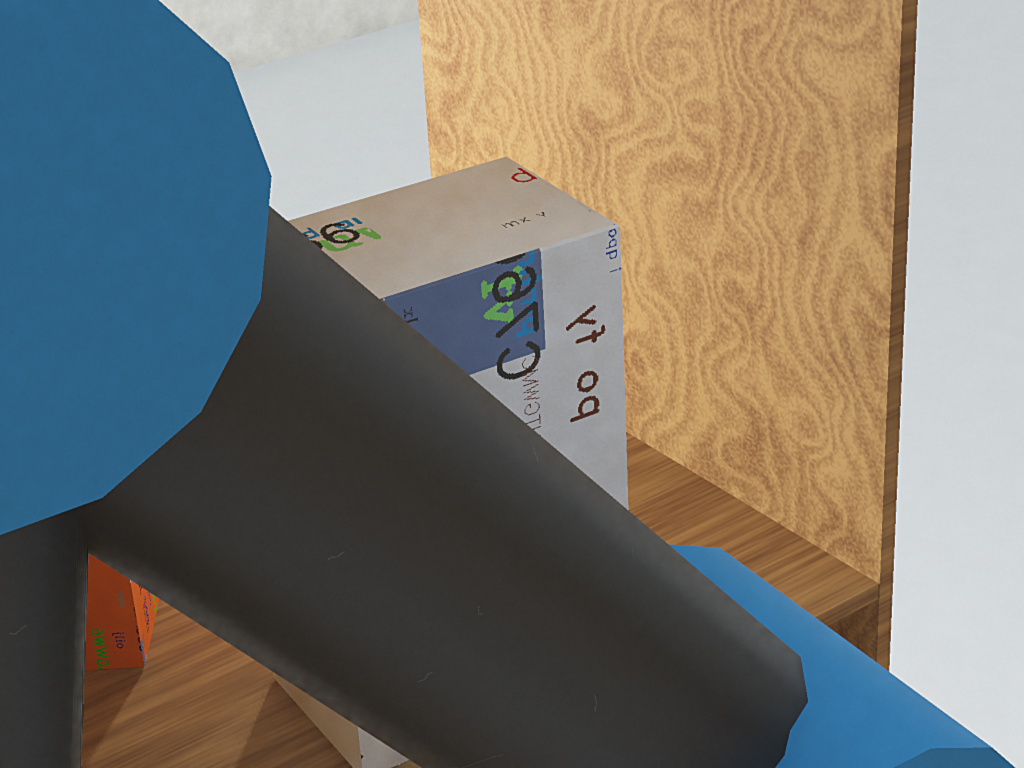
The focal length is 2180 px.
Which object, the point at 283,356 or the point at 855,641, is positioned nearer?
the point at 283,356

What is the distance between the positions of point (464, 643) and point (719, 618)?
0.07 metres

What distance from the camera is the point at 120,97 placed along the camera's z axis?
29.2 cm

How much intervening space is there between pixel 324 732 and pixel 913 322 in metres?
2.84

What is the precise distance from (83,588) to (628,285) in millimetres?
431

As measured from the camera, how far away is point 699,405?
2.487 feet

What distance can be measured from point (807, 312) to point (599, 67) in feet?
0.38

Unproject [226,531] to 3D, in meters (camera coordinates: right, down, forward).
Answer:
(-0.045, 0.023, 0.347)

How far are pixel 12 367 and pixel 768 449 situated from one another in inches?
18.21

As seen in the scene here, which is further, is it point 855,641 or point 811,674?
point 855,641

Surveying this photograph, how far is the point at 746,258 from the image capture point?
0.71m

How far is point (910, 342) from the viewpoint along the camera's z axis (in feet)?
11.00

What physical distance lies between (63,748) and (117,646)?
333mm

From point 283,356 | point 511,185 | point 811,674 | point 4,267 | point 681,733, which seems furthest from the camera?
point 511,185

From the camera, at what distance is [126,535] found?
347mm

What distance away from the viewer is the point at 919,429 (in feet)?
10.26

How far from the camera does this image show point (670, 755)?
16.36 inches

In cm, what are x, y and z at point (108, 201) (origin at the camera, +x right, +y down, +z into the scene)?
(-5.5, -2.5, 29.7)

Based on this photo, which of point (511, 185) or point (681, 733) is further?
point (511, 185)

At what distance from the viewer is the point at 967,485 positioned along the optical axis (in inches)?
117.83

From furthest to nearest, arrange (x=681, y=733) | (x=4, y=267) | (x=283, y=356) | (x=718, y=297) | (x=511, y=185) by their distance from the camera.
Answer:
(x=718, y=297)
(x=511, y=185)
(x=681, y=733)
(x=283, y=356)
(x=4, y=267)

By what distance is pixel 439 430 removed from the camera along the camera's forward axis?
0.37 m

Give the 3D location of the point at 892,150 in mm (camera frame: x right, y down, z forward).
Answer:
(111, -68, 636)
